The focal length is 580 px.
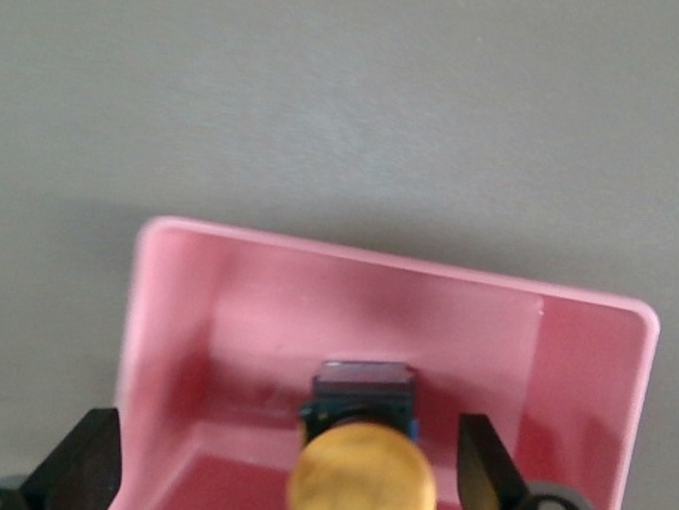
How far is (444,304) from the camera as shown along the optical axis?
0.756 ft

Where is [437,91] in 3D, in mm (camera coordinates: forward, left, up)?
(222, -38, 64)

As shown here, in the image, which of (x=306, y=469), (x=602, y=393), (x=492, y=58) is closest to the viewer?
(x=306, y=469)

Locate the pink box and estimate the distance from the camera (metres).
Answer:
(580, 348), 0.198 metres

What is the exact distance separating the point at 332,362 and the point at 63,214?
0.125 m

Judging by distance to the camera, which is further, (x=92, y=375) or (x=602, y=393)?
(x=92, y=375)

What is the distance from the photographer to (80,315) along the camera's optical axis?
237 mm

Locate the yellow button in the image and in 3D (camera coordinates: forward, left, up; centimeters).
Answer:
(361,495), at (15.3, -0.6, -6.2)

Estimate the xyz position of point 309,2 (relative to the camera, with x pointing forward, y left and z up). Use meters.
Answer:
(0.220, 0.012, 0.100)

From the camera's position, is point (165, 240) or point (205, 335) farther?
point (205, 335)

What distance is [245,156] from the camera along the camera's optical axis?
0.227 metres

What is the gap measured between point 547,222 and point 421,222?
0.162ft

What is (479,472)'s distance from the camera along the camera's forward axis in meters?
0.128

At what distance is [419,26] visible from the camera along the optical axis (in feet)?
0.721

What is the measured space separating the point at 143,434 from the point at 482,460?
0.351ft

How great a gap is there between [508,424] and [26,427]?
0.199 m

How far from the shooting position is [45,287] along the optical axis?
0.236m

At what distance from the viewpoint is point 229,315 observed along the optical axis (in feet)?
0.764

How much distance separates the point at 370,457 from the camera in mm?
155
